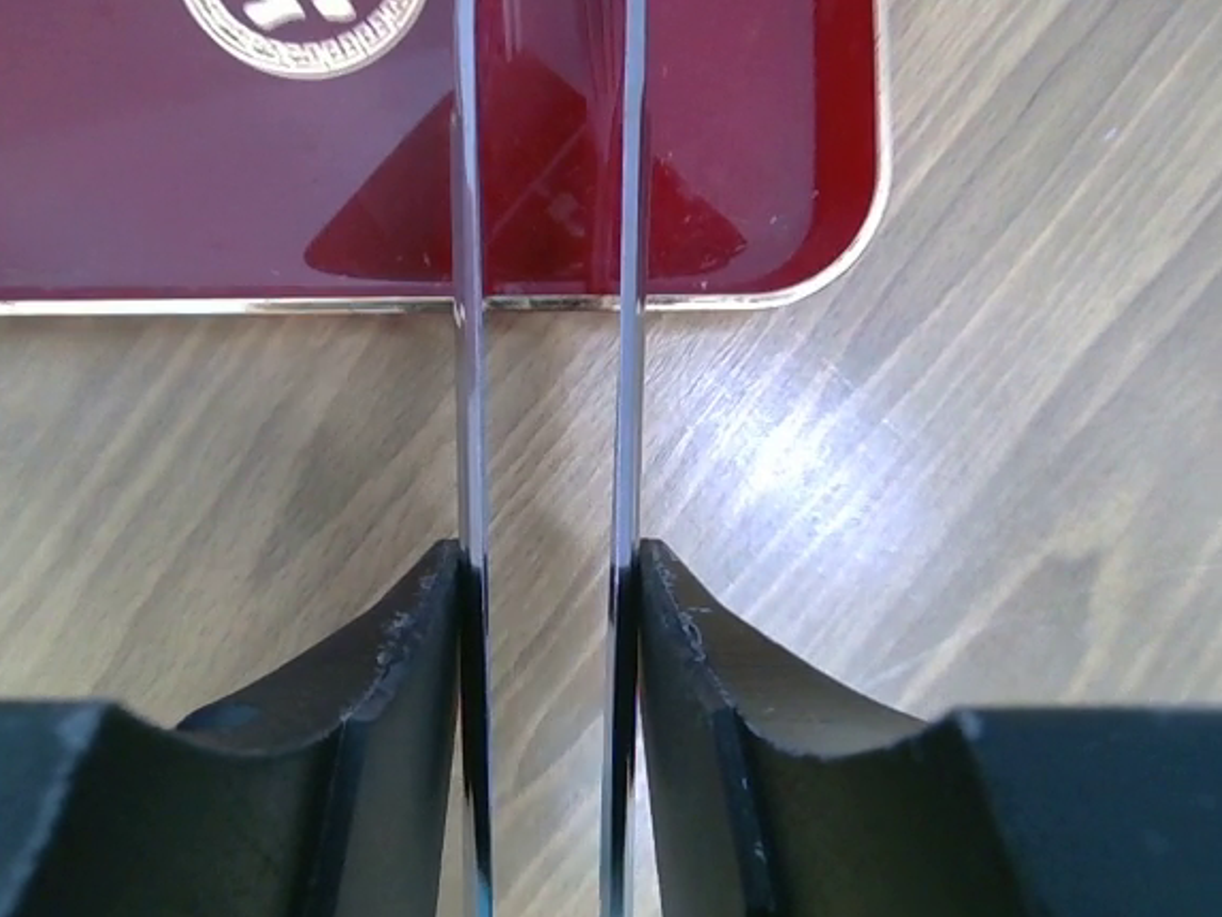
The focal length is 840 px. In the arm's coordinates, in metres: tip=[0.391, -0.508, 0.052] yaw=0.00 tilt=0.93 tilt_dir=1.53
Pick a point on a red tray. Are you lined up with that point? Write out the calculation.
Red tray: pixel (84, 137)
Going straight down, the gripper lands at: (538, 549)
Gap right in the picture ≈ -0.098 m
Gap up in the picture ≈ 0.090 m
Picture right, in the arm's axes = (cos(yaw), sin(yaw)) = (cos(0.00), sin(0.00)) = (1.000, 0.000)
Picture up, in the arm's axes = (-sin(yaw), cos(yaw)) = (0.000, 1.000)
Move = gap right × picture right + gap up × picture up = -0.098 × (1.000, 0.000) + 0.090 × (0.000, 1.000) = (-0.098, 0.090) m
Target = tip + move = (0.391, -0.508) + (-0.098, 0.090) = (0.293, -0.418) m
Distance to move = √((-0.098)² + 0.090²) = 0.133 m
Lined up (within 0.02 m)? 0.133 ≥ 0.02, so no
